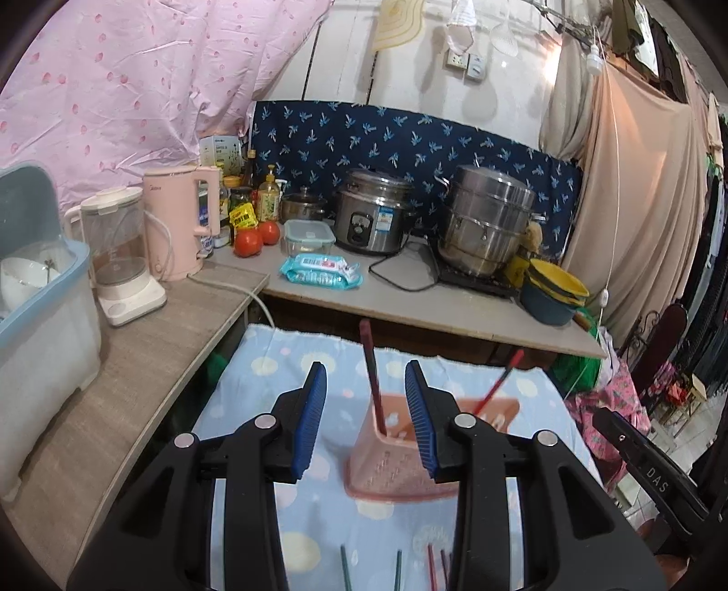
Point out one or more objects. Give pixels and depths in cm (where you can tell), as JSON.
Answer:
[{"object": "blue dotted cloth", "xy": [291, 359], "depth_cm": 47.0}, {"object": "blender", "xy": [121, 255]}, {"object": "grey counter", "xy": [410, 300], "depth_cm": 71.0}, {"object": "pink kettle", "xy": [178, 223], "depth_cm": 48.1}, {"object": "rice cooker", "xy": [373, 214], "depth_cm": 83.4}, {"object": "dark red chopstick", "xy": [373, 373]}]

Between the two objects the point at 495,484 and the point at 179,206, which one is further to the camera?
the point at 179,206

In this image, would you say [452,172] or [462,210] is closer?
[462,210]

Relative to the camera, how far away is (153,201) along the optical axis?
0.426 metres

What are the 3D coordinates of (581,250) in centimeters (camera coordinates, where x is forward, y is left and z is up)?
(93.8, -94.1, 19.5)

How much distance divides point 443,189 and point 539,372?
78.8cm

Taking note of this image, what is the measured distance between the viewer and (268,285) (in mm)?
644

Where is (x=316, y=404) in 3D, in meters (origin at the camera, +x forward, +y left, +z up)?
(0.100, 0.018, -0.042)

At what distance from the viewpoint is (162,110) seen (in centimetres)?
46.4

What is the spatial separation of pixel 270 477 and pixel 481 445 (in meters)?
0.059

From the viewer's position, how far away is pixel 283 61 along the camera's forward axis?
2.783ft

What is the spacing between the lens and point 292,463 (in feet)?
0.211

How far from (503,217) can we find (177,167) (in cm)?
85.1

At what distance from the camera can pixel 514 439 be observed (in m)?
0.070

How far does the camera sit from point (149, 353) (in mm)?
340

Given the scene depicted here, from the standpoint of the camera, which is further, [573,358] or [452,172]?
[452,172]

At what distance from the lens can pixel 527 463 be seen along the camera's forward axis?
0.062m

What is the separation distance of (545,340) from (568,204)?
678 mm
